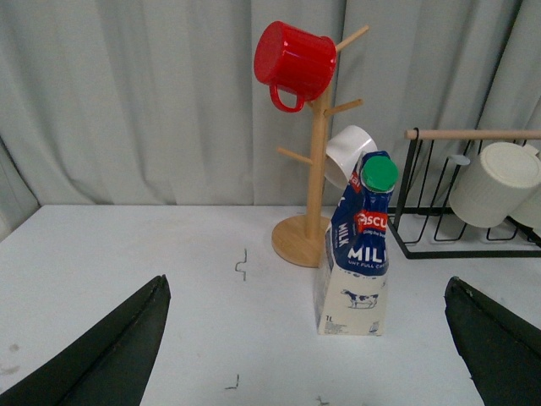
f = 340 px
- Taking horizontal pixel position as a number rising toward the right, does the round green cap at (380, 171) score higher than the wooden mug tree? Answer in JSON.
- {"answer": "yes"}
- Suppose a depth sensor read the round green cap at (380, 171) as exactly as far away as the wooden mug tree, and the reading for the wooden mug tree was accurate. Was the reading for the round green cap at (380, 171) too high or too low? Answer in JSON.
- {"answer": "too high"}
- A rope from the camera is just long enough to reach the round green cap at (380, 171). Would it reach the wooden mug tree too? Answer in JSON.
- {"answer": "no"}
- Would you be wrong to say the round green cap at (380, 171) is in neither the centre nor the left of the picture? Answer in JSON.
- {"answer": "no"}
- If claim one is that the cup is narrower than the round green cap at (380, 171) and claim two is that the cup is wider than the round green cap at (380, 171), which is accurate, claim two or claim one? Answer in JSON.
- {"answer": "claim two"}
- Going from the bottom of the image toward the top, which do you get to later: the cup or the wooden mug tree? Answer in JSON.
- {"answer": "the cup"}
